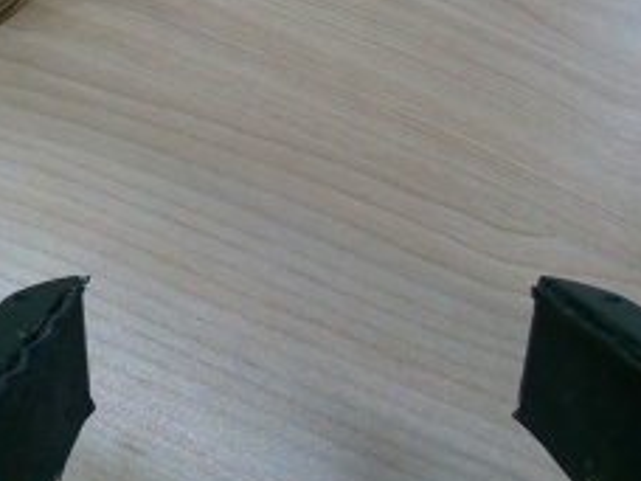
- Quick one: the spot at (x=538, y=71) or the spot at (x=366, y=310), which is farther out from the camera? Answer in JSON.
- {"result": "spot at (x=538, y=71)"}
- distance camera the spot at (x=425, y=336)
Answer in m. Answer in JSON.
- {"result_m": 0.15}
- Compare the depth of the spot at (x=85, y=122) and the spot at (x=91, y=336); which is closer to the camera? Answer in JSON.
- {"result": "spot at (x=91, y=336)"}
